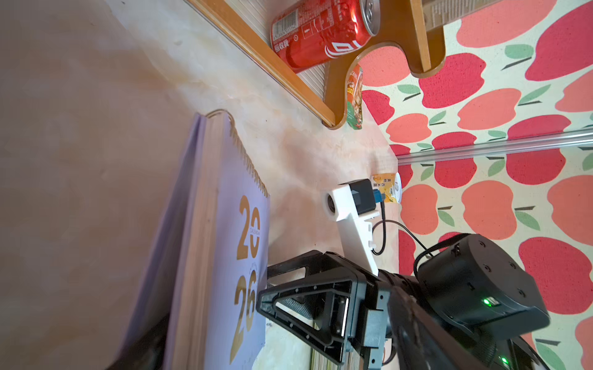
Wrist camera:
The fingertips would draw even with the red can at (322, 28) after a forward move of 7.4 inches.
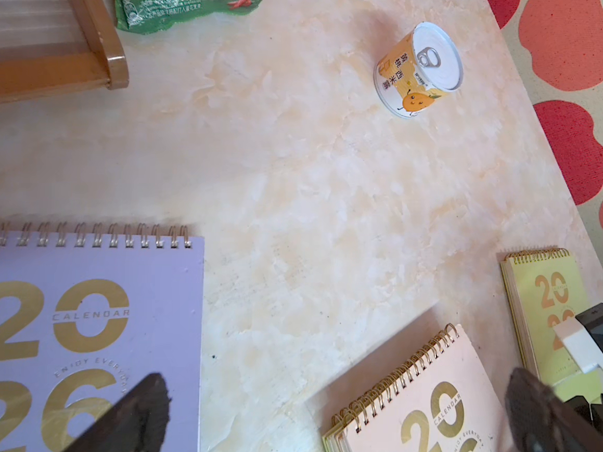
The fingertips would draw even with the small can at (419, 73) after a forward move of 11.6 inches.
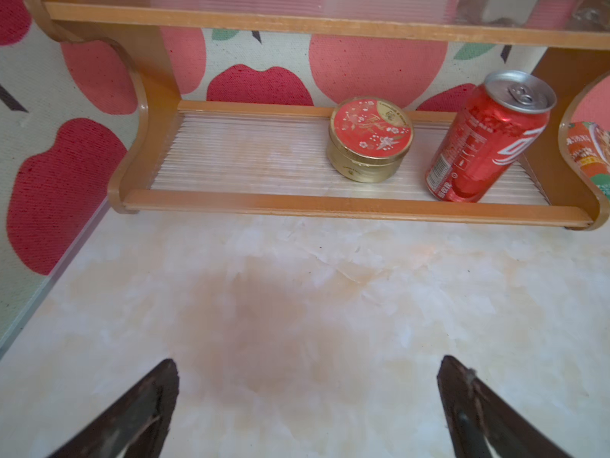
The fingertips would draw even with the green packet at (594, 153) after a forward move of 9.8 inches.
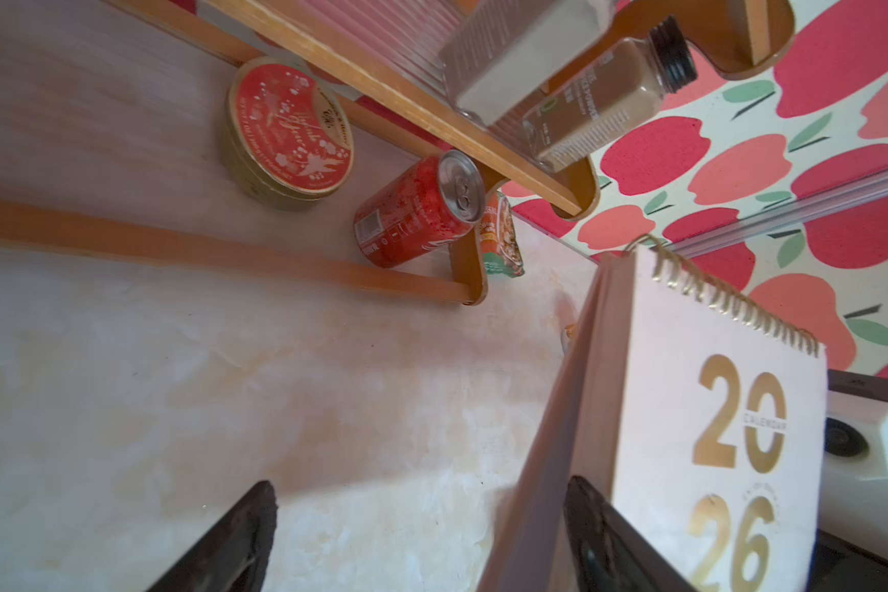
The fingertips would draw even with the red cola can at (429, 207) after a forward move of 7.4 inches.
